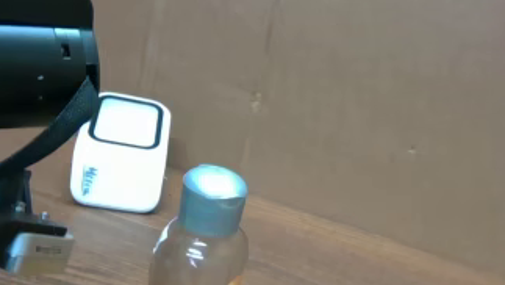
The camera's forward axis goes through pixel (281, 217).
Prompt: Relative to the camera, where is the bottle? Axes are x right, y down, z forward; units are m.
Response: (-0.038, 0.015, 0.239)

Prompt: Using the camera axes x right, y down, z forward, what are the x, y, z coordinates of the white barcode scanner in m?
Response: (-0.161, -0.069, 0.510)

